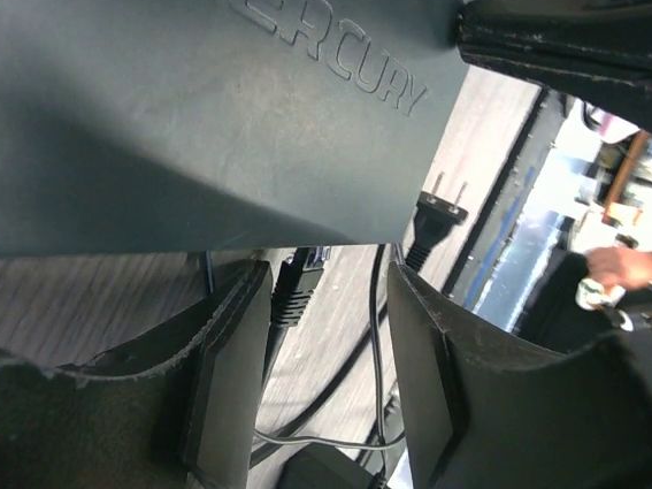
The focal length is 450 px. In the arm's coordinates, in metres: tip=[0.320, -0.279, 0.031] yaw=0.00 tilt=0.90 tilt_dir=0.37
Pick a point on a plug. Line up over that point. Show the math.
Plug: pixel (298, 280)
Going straight down, the gripper lands at: (314, 264)
Offset right in the picture ≈ -0.007 m
Offset up in the picture ≈ -0.002 m
Picture right, in the arm's axes = (cos(yaw), sin(yaw)) = (cos(0.00), sin(0.00)) = (1.000, 0.000)
Picture up, in the arm's axes = (-sin(yaw), cos(yaw)) = (0.000, 1.000)
Move = offset right × picture right + offset up × picture up = -0.007 × (1.000, 0.000) + (-0.002) × (0.000, 1.000) = (-0.007, -0.002) m
Target = tip + move = (0.320, -0.279) + (-0.007, -0.002) = (0.313, -0.281) m
Distance to move = √((-0.007)² + (-0.002)²) = 0.007 m
Lined up to begin with (within 0.02 m)? 0.007 < 0.02, so yes
